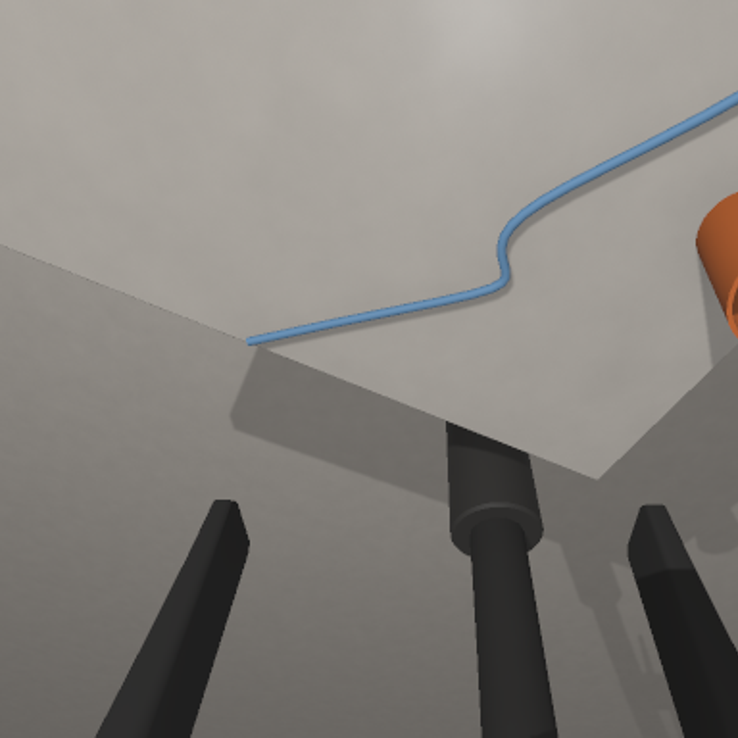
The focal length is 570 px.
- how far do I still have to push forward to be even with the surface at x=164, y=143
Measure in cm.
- approx. 30.2 cm
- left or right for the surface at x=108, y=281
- left
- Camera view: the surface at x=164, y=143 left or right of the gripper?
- left
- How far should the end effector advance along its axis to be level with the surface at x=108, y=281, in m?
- approx. 0.301 m
